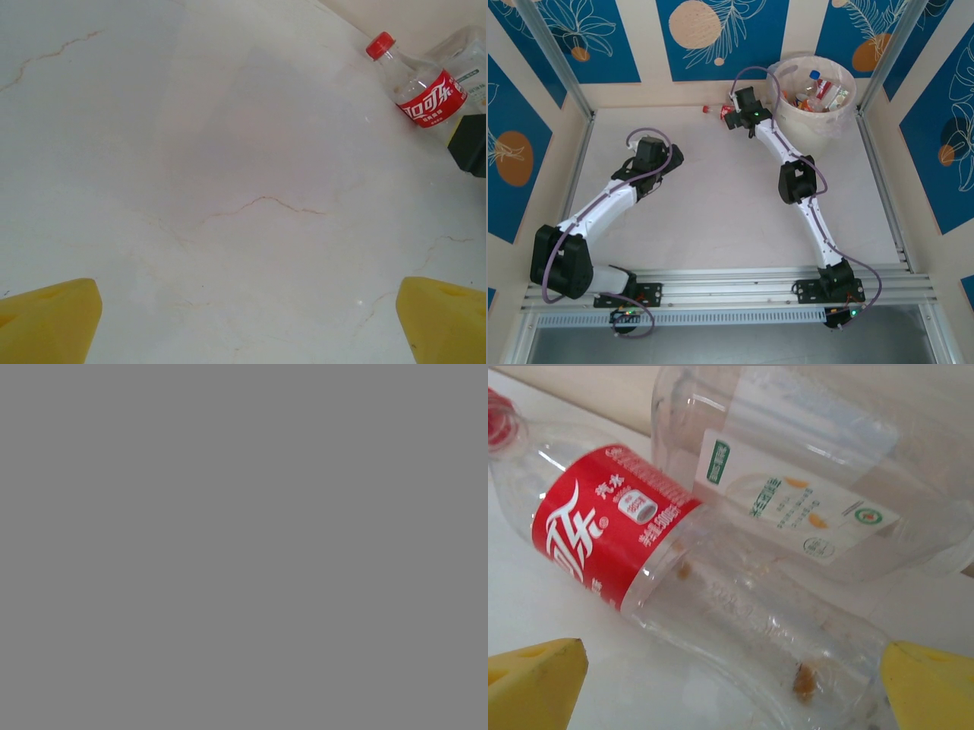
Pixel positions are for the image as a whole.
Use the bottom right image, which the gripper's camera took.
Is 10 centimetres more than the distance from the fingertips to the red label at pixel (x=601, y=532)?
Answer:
yep
